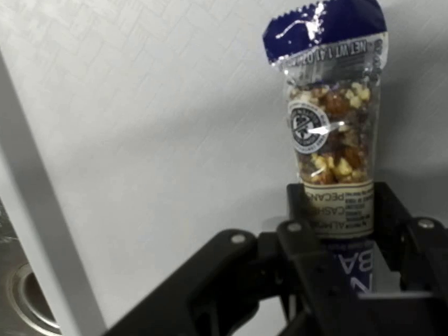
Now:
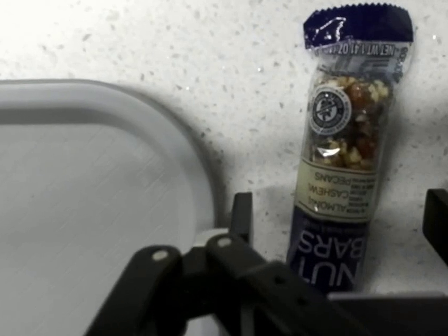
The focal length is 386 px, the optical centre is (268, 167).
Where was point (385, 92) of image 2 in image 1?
moved
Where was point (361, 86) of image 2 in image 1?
moved
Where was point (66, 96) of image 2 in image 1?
out of view
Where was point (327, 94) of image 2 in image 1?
moved
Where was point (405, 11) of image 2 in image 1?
moved
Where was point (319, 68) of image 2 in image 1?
moved
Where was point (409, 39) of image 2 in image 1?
moved
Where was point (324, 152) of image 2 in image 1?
moved
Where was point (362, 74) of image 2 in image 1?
moved
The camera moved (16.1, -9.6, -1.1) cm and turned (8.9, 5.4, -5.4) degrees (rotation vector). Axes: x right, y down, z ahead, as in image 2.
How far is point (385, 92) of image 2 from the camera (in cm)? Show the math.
Same point in image 1: it moved, so can't triangulate
Estimated depth ≈ 15.8 cm
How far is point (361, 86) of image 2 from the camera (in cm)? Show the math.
Same point in image 1: it moved, so can't triangulate
Estimated depth ≈ 15.4 cm
